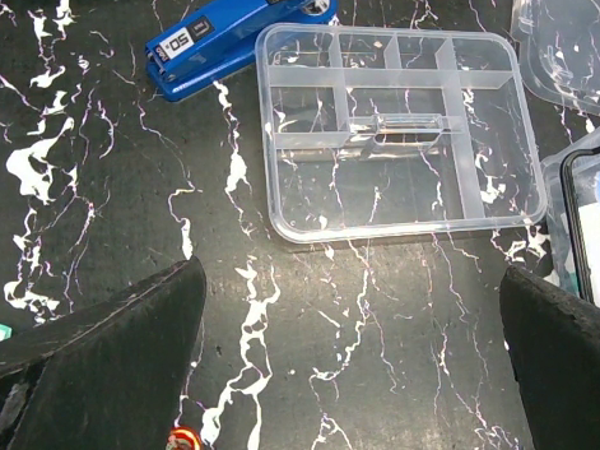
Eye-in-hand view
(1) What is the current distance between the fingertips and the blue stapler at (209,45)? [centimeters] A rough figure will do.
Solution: 23 centimeters
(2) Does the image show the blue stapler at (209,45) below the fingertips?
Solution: no
